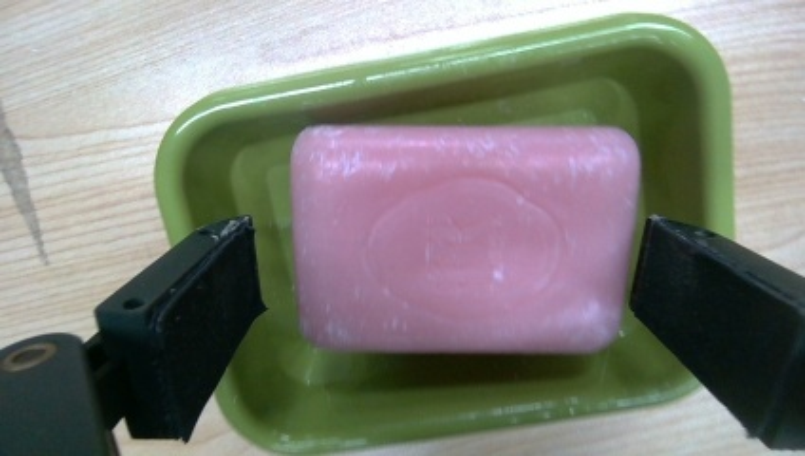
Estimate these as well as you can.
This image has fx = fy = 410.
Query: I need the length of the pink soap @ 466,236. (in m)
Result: roughly 0.069m
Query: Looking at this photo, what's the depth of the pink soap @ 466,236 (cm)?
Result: roughly 8.7cm
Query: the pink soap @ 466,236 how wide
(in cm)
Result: roughly 4.9cm
